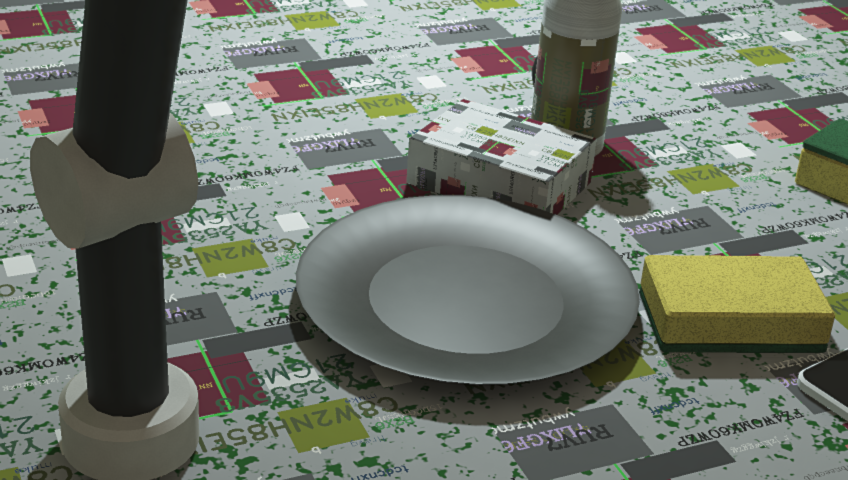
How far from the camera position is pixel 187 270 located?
90.3 cm

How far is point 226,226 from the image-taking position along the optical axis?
95.3 centimetres

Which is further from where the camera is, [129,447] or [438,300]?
[438,300]

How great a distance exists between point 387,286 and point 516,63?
38.3 cm

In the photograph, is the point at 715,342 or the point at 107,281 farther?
the point at 715,342

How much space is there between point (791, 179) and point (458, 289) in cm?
31.3

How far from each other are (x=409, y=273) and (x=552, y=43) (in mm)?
228

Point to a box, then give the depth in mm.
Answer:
(500,157), 980 mm

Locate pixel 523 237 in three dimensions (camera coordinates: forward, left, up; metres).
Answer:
(0.943, -0.067, 0.002)

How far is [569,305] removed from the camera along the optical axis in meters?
0.884

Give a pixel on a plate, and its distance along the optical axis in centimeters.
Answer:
[467,289], 89.5 centimeters

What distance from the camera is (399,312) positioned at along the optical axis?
2.850 feet

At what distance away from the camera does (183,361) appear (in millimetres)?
820

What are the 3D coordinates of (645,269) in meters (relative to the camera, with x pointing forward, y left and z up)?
(0.893, -0.141, -0.019)

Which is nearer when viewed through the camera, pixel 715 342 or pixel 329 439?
pixel 329 439

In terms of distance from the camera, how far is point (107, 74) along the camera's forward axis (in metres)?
0.601

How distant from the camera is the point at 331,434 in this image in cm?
77.0

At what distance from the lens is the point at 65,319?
84.9cm

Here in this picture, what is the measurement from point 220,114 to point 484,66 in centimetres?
24.2
